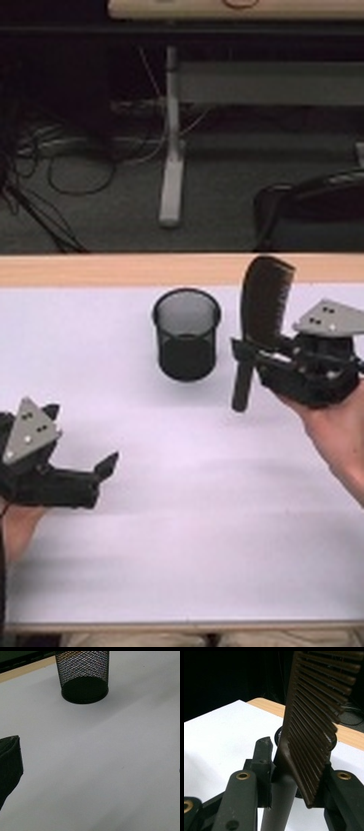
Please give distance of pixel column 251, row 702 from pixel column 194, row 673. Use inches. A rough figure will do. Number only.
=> 26
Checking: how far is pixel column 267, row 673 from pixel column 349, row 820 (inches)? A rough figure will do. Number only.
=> 60
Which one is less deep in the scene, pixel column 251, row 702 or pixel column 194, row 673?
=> pixel column 251, row 702
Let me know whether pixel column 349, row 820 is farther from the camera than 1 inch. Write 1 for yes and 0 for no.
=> 1
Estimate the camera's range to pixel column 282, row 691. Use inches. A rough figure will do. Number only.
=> 67
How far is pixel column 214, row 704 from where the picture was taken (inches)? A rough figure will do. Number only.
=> 49
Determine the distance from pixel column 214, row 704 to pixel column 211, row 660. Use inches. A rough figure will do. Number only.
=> 12
